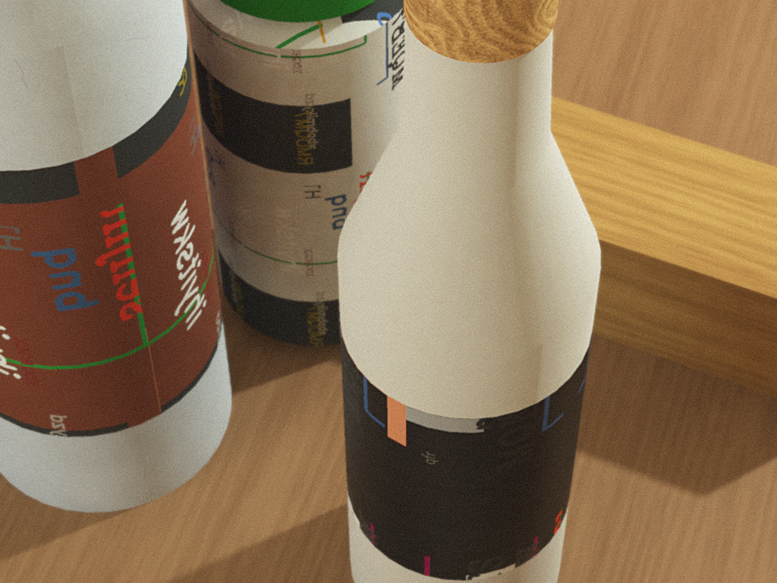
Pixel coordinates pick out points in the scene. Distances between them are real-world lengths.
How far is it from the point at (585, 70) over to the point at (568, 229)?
0.259m
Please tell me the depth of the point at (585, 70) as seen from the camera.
0.652m
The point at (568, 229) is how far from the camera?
0.402m
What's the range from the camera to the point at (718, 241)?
0.545m
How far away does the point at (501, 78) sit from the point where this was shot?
0.360m
